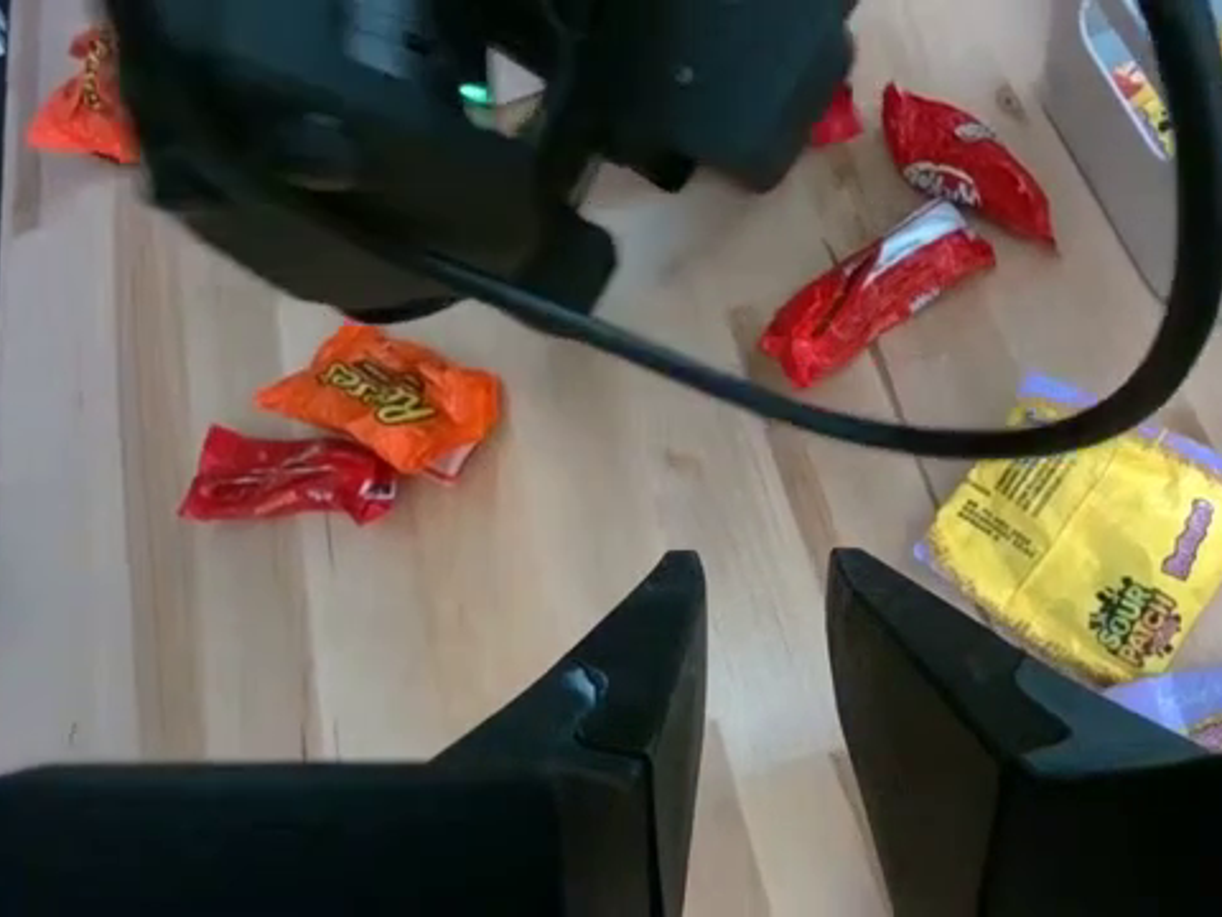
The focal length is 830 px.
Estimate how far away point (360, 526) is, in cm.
29.2
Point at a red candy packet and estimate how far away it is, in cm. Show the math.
Location: (955, 164)
Opposite edges: (954, 202), (986, 130)
Size in the image = √((986 − 954)² + (202 − 130)²) = 79 px
True size ≈ 2.8 cm
Depth = focal length × true size ÷ size in the image = 830 × 2.8 ÷ 79 = 29.4 cm
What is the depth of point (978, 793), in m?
0.07
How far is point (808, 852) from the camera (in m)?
0.24
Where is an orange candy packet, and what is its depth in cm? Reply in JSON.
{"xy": [380, 390], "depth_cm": 29.7}
